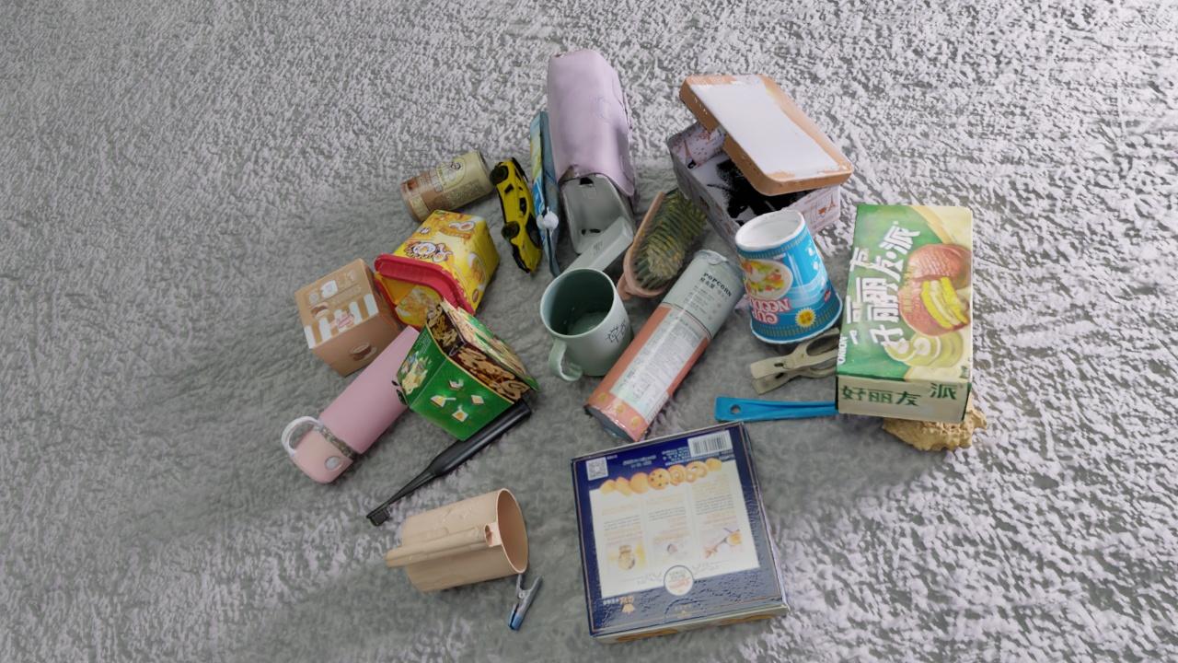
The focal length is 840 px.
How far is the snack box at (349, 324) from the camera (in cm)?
102.7
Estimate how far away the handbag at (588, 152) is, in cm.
100.7
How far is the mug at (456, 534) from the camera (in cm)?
82.3
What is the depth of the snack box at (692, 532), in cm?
81.0
